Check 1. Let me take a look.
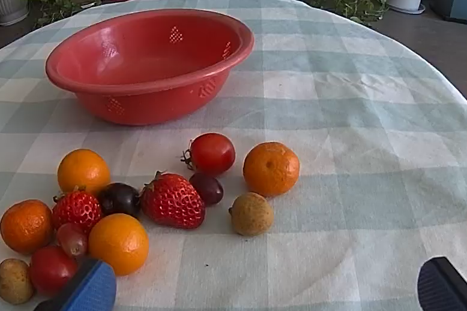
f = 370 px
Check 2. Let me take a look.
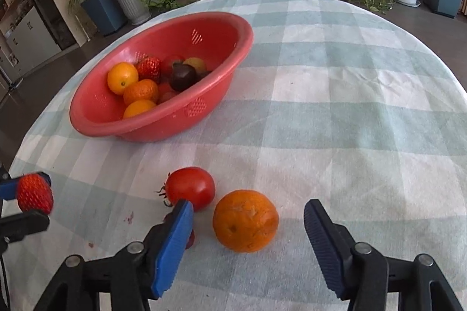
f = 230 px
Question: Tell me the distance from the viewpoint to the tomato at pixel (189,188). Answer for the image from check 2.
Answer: Roughly 0.139 m.

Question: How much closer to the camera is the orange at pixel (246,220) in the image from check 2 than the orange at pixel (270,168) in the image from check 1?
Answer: 0.127 m.

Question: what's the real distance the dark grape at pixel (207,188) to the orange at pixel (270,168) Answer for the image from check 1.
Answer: Roughly 0.044 m.

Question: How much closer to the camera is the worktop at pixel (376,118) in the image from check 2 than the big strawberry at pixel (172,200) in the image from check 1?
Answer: 0.051 m.

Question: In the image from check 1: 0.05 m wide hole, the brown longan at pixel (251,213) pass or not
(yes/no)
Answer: Yes.

